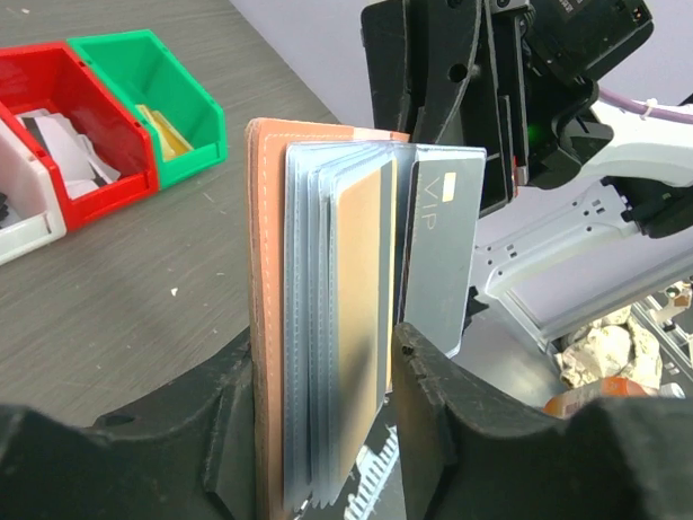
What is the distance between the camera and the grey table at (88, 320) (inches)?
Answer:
18.2 inches.
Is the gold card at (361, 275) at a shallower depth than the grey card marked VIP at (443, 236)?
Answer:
Yes.
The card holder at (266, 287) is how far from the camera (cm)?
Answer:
9.8 centimeters.
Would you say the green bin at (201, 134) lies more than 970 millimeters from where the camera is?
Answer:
No.
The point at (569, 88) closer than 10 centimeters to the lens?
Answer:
No.
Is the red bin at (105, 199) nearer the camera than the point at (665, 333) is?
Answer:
Yes.
